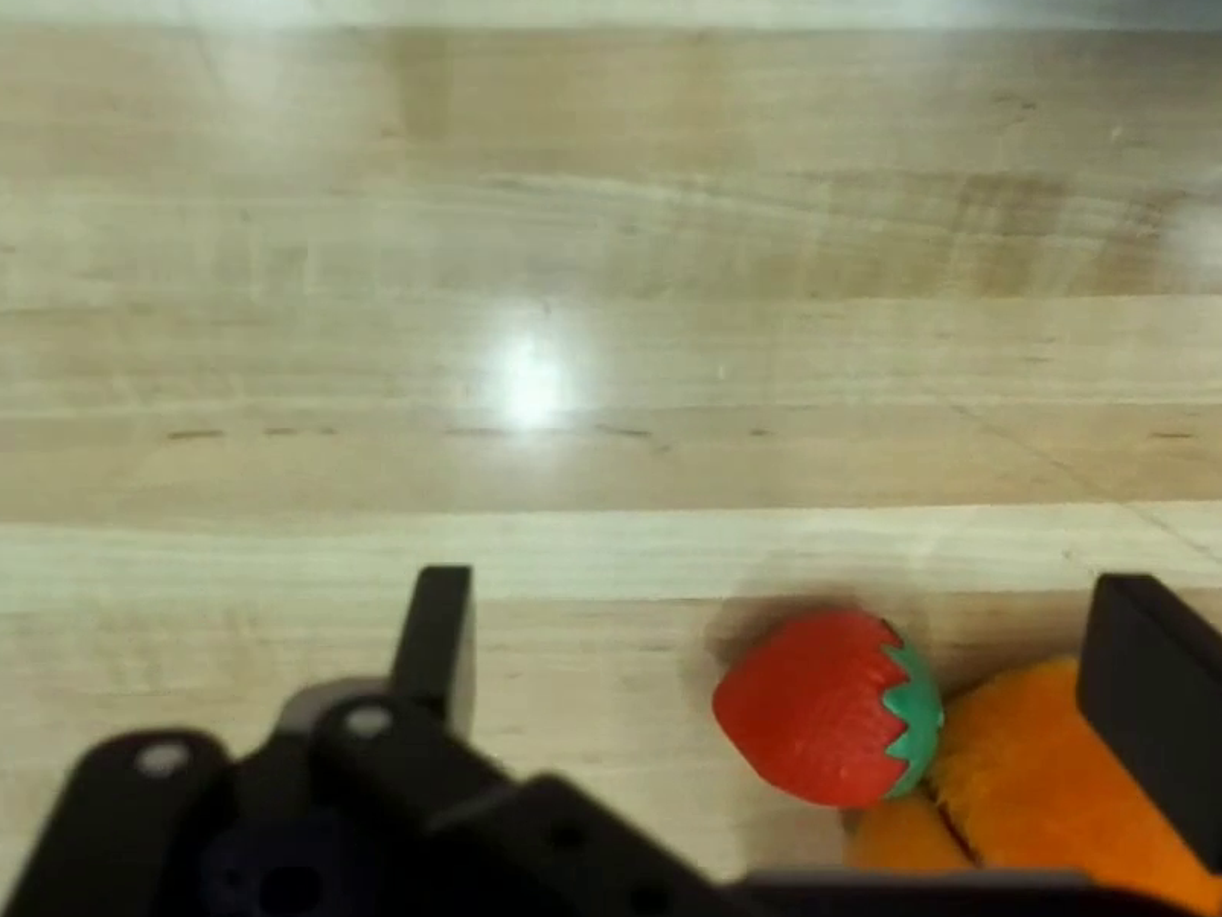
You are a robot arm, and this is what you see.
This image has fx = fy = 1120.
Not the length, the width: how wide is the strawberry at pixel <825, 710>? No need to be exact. Roughly 5 centimeters.
